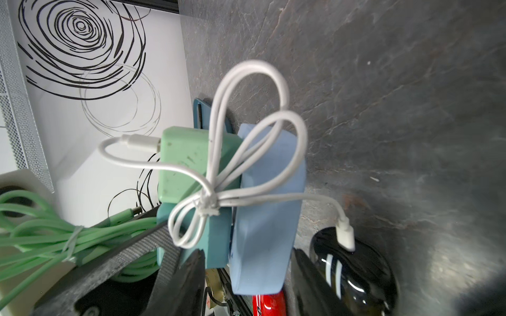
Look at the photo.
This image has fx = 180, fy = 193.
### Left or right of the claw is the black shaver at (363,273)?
Right, as far as I can tell.

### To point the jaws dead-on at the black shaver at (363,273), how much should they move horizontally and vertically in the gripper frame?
Move 2.9 inches right and 1.0 inches down.

